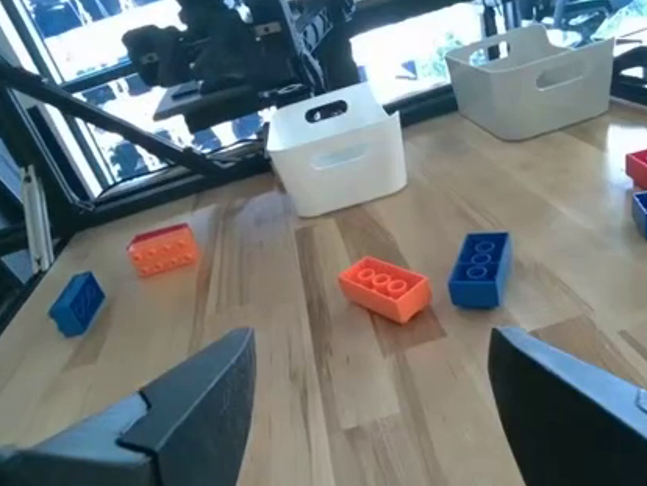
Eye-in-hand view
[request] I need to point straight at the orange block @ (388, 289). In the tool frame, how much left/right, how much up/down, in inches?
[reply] right 1.1 inches; down 3.5 inches
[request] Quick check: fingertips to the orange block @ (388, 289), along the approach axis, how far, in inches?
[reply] 8.9 inches
